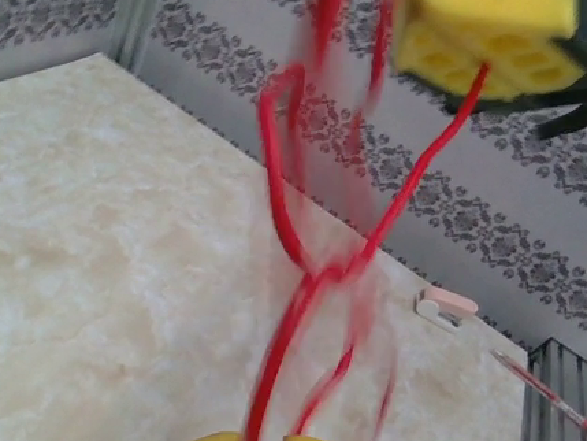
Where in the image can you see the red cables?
[297,292]

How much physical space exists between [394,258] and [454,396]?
0.203 m

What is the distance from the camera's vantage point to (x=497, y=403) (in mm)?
594

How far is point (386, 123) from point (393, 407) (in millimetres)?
361

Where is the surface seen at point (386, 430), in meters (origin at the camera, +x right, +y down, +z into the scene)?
(0.087, 0.195, 0.492)

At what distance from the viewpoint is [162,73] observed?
31.64 inches

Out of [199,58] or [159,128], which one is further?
[199,58]

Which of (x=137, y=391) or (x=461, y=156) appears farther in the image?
(x=461, y=156)

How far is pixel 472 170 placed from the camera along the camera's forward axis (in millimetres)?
696

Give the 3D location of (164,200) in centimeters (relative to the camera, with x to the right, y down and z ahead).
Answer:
(-14.2, -2.1, 58.9)

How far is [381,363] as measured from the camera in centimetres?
55.5

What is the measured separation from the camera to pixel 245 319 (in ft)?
1.684

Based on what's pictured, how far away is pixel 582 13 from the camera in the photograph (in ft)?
0.457

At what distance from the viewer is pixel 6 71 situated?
2.031 feet

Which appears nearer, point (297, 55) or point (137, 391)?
point (137, 391)

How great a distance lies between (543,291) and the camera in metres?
0.722

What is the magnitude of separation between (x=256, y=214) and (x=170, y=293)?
0.607 feet

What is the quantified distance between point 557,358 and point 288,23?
1.834 ft
